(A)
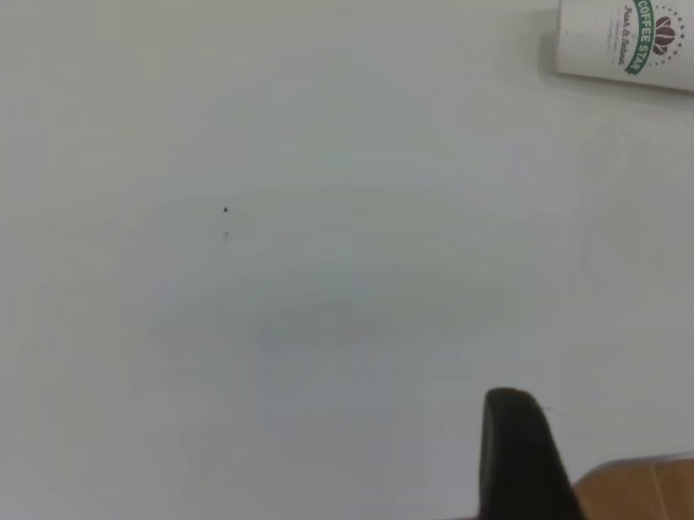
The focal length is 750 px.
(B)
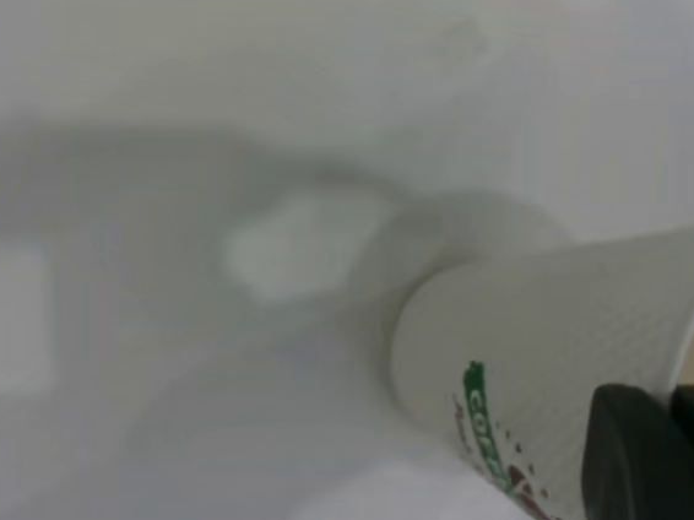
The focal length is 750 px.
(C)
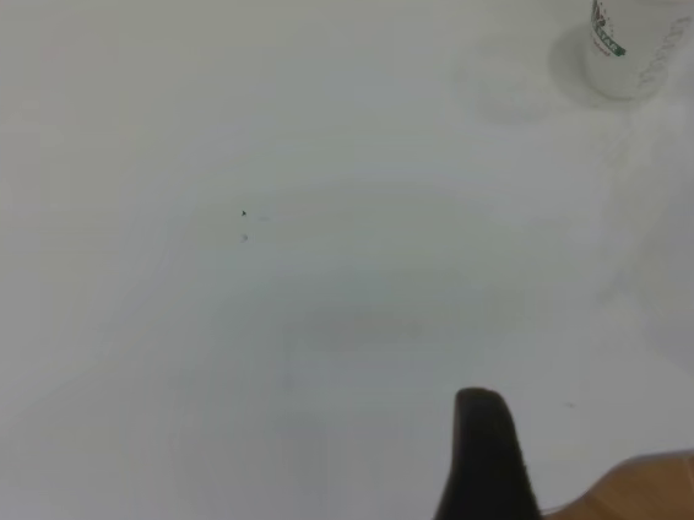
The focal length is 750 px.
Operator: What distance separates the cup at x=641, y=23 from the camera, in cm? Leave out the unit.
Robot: 49.7
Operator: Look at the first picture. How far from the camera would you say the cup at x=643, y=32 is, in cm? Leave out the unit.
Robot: 52.9
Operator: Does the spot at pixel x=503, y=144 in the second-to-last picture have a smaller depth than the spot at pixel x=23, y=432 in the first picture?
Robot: Yes
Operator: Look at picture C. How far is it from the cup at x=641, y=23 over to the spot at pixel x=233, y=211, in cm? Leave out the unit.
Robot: 31.0
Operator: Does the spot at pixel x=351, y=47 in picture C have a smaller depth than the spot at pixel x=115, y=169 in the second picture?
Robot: No
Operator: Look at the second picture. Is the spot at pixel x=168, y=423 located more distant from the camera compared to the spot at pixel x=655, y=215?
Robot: No
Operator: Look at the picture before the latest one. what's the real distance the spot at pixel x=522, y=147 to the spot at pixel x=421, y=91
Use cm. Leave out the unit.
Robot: 4.2
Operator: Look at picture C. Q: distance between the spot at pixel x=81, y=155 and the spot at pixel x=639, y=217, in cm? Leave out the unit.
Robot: 42.2
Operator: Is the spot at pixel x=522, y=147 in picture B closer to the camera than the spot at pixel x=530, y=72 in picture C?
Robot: Yes
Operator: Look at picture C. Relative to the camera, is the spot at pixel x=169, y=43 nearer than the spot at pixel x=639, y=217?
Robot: No
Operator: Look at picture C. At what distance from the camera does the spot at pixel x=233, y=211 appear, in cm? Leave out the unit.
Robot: 56.3
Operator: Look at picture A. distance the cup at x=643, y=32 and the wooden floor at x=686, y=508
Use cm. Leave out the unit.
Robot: 96.3
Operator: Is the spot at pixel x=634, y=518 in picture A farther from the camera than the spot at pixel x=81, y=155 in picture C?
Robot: Yes
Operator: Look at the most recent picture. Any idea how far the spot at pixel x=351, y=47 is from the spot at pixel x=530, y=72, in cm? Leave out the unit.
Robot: 14.6
